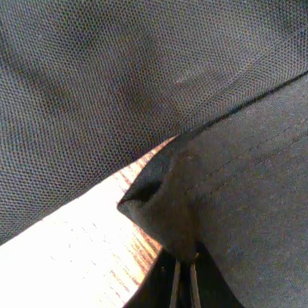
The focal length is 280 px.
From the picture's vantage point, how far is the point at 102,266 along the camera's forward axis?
0.102 m

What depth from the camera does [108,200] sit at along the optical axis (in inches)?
3.78

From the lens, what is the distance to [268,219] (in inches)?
3.62

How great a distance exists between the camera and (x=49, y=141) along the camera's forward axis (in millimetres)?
78

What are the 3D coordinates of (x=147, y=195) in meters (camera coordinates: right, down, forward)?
(-0.002, 0.014, 0.092)

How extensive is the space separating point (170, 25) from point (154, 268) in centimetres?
6.5

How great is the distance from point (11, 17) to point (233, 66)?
62 mm

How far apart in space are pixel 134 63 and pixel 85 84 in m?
0.015

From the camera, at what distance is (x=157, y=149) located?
0.306 ft

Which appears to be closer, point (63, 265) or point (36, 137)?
point (36, 137)

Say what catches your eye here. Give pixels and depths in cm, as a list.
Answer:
- black shirt (307, 197): 9.0 cm

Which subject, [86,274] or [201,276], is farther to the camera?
[86,274]

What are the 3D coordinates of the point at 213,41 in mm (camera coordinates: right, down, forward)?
(17, -31, 76)

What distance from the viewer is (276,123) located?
0.293 ft

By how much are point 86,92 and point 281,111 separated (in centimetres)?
6.2

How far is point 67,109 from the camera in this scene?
0.258ft

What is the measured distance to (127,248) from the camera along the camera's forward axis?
0.099m
